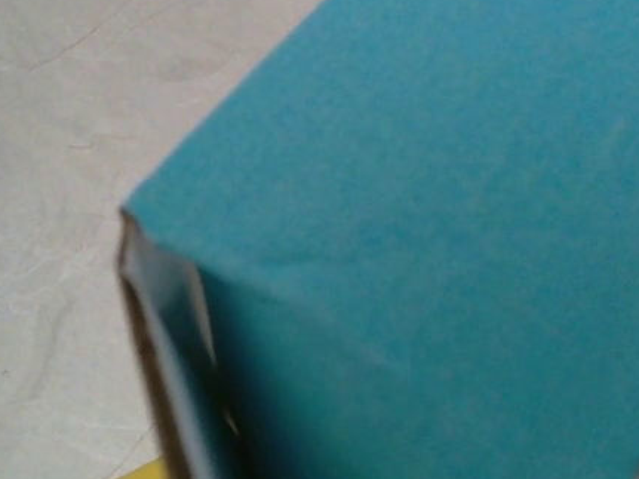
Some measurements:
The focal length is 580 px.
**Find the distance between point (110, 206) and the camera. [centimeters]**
25.2 cm or so.

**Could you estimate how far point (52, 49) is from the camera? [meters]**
Estimated at 0.249 m.

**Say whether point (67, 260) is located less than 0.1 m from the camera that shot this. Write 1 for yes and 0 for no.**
0

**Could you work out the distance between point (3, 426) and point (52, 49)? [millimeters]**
roughly 158 mm

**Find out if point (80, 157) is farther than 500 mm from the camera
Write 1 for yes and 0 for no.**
0

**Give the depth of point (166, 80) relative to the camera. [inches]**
Around 11.2 in.

